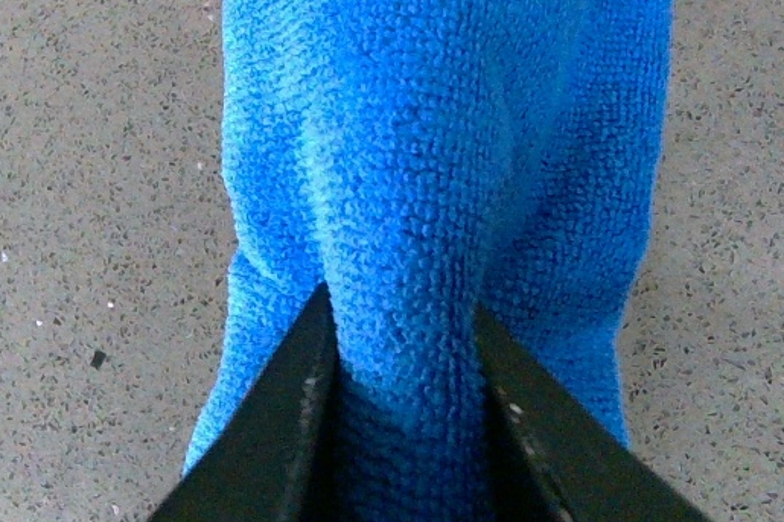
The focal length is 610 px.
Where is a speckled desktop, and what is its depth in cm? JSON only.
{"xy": [8, 139], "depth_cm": 28.5}
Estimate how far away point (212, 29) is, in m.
0.281
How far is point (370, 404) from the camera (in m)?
0.073
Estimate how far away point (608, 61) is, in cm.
12.3
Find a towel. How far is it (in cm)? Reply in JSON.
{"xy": [449, 78], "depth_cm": 8.1}
